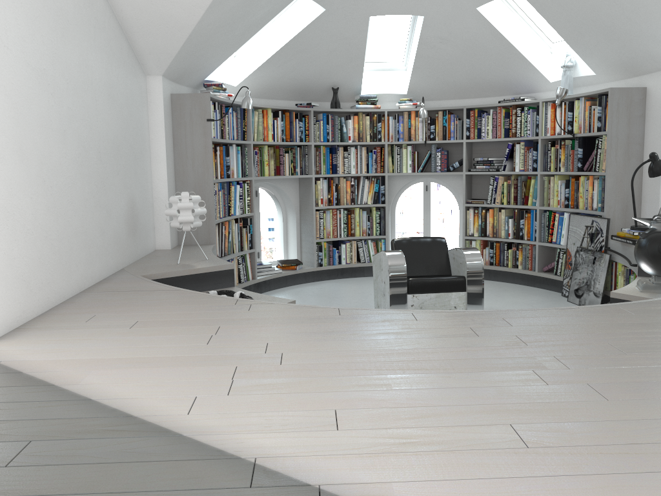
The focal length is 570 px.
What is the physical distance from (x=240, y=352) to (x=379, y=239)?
525 centimetres

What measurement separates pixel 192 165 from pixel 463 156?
3.27 m

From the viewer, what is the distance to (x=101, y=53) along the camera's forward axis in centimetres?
375

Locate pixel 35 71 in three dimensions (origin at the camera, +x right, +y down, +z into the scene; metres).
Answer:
(-1.46, -0.79, 2.84)

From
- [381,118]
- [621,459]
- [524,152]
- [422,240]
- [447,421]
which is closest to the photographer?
[621,459]

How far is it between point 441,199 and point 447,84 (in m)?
25.6

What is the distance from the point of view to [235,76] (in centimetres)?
611

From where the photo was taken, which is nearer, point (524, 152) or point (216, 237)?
point (216, 237)

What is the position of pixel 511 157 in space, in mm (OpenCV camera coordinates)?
(2081, -845, 6576)

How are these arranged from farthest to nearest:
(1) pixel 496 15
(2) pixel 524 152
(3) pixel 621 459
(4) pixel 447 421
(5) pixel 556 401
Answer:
(2) pixel 524 152 → (1) pixel 496 15 → (5) pixel 556 401 → (4) pixel 447 421 → (3) pixel 621 459

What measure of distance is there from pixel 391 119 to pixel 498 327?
479cm

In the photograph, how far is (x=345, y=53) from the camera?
6.38 metres

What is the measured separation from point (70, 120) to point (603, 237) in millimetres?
4606

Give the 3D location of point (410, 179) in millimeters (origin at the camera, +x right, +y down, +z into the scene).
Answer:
(1023, -654, 7341)

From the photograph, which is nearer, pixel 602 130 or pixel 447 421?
pixel 447 421

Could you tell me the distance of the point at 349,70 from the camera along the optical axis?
6642 millimetres

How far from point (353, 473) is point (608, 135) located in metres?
4.91

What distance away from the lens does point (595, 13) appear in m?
4.79

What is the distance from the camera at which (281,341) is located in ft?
7.62

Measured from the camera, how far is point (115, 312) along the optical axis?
2.84 meters

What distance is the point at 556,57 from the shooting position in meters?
6.17

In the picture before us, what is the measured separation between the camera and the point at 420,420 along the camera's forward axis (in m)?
1.60

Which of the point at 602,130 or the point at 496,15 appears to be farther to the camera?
the point at 496,15
